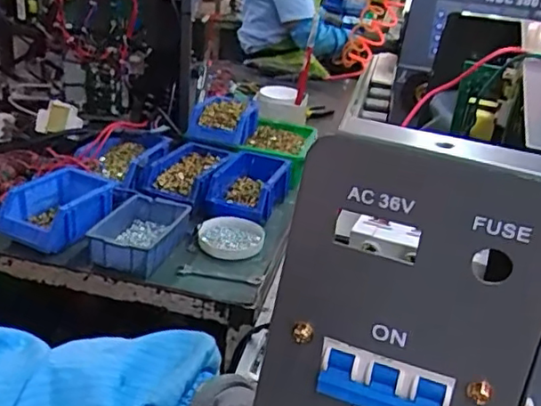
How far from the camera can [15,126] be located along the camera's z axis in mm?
1210

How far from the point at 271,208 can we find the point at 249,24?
5.090ft

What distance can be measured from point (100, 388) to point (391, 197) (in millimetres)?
223

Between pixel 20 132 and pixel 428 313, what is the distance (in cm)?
115.2

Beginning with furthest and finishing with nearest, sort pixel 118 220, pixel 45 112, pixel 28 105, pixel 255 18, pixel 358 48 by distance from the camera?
1. pixel 255 18
2. pixel 358 48
3. pixel 28 105
4. pixel 45 112
5. pixel 118 220

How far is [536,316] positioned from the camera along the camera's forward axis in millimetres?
201

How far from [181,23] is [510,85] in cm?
88.6

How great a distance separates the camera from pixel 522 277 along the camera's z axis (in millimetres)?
197

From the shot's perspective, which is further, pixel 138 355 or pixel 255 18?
pixel 255 18

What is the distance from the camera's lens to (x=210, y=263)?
2.967ft

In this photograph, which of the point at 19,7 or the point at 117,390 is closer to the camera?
the point at 117,390

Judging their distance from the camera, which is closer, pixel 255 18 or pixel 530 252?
pixel 530 252

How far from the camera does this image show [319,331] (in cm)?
24.0

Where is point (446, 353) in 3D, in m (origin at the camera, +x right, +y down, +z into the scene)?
(0.066, 0.056, 0.219)

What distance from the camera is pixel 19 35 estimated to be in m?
1.292

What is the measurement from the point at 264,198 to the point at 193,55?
41.9 cm

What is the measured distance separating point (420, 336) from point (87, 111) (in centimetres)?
123.4

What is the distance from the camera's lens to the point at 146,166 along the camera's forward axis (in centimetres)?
104.9

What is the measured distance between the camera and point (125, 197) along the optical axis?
99.8cm

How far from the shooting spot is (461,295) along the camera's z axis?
21.0 centimetres

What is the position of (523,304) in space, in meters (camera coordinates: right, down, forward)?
(0.087, 0.035, 0.201)

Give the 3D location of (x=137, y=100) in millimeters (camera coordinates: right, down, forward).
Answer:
(-289, -224, 1287)

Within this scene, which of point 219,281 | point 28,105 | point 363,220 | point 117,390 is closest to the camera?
point 363,220
